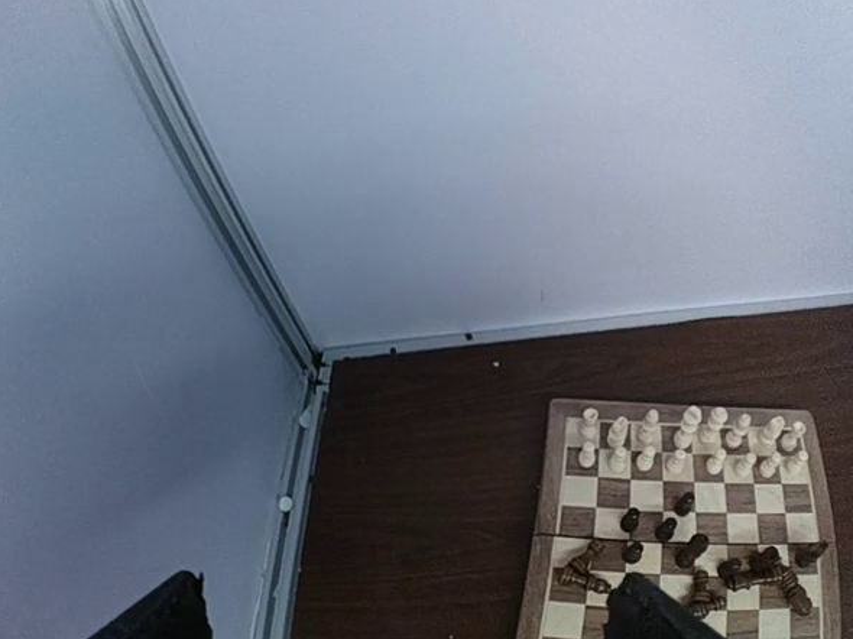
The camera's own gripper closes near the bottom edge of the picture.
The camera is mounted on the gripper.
can u tell if the chessboard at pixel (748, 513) is left or right of gripper Answer: It's right for the chessboard.
I need the approach-axis distance from the fingertips to the chessboard. I need it in inches. Answer: 7.6 inches in the pointing direction.
